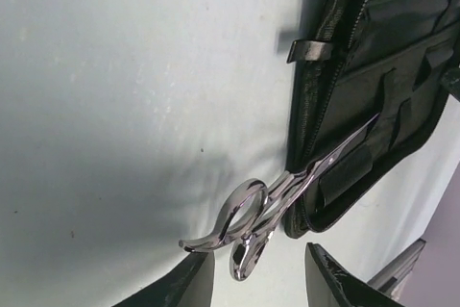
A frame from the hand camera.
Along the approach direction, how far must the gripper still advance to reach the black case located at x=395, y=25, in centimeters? 11.4 cm.
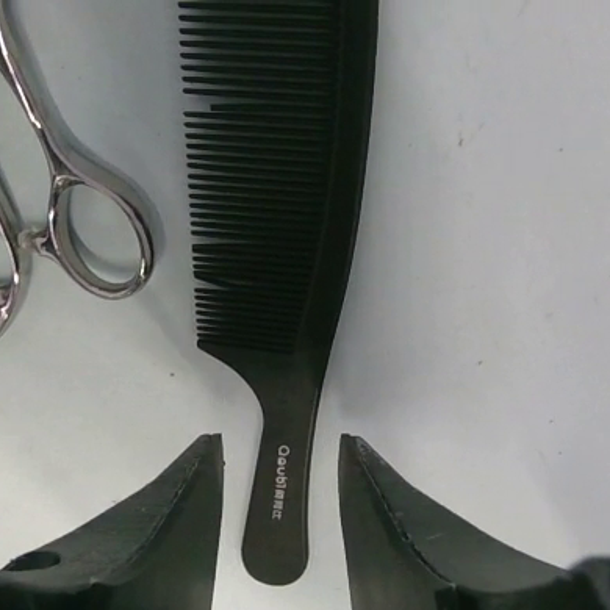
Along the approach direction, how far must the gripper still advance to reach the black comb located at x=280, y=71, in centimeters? 3.3 cm.
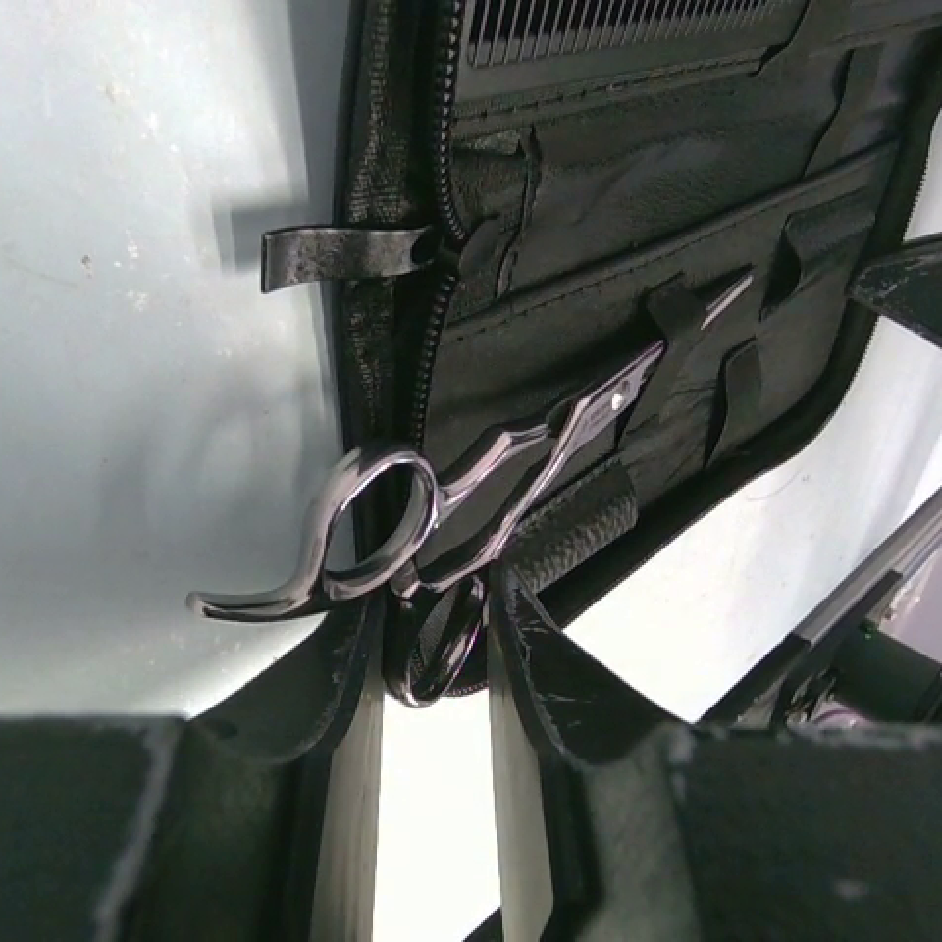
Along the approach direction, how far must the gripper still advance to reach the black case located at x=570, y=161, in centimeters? 4.4 cm.
